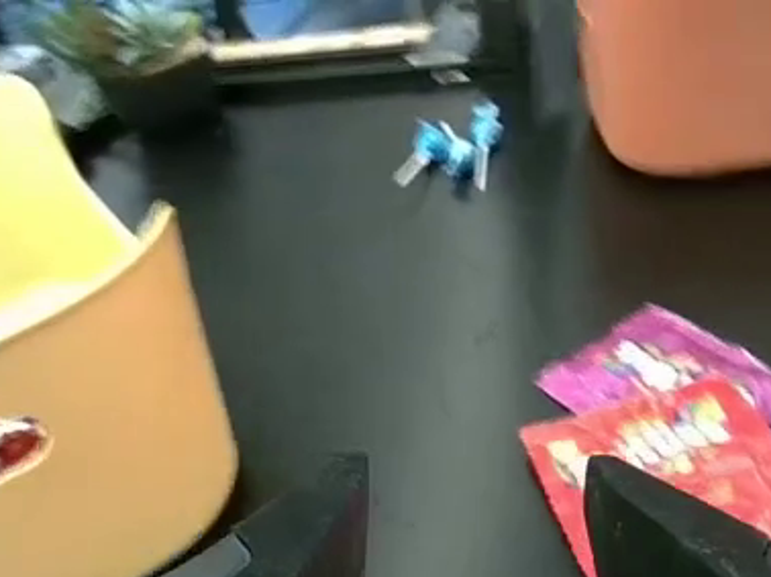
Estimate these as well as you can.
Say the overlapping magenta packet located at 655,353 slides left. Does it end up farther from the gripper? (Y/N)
N

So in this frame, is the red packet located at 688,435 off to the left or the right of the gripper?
right

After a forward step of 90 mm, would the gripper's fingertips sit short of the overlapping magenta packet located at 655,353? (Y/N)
Y

